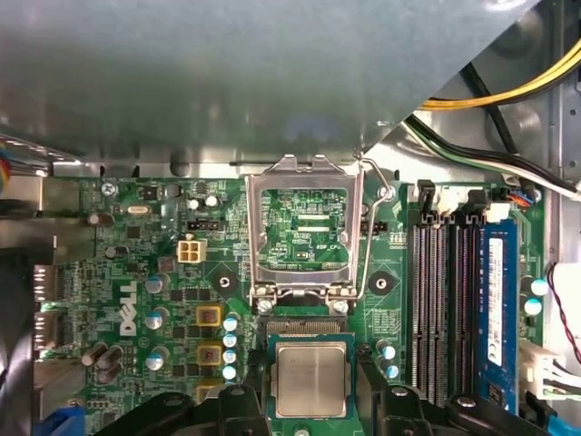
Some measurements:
**What is the depth value of the point at (210, 309)?**
16.7 cm

**From the viewpoint of this shot, is the point at (518, 132) under 10 cm away?**
No

**Relative to the camera, is the point at (529, 250) farther off than the point at (362, 125)?**
Yes

**How far away from the viewer does the point at (460, 287) sit?**
16.8 cm

**Compared with the point at (431, 137), is the point at (253, 381) closer to the camera?**
Yes

**Could you tell me how far apart the point at (210, 309) and the point at (253, 381) really are?**
5.2 cm

**The point at (518, 132) is how far from the point at (460, 287)?**
8.8 cm

**What's the distance between the point at (529, 250) and the point at (362, 125)?**
12.4 cm

